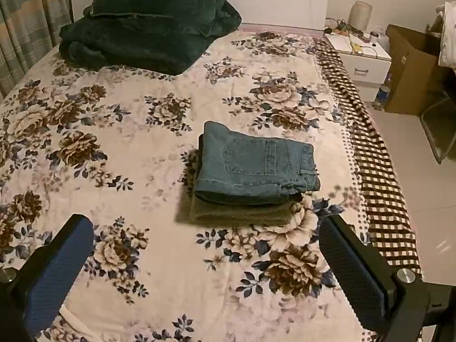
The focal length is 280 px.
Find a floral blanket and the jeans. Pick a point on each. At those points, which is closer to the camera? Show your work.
Floral blanket: pixel (183, 311), depth ≈ 54.7 cm
Jeans: pixel (246, 170), depth ≈ 66.0 cm
Depths: 54.7 < 66.0
Closer to the camera: floral blanket
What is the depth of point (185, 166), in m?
0.851
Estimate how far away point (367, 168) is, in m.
0.807
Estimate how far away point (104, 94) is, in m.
1.104
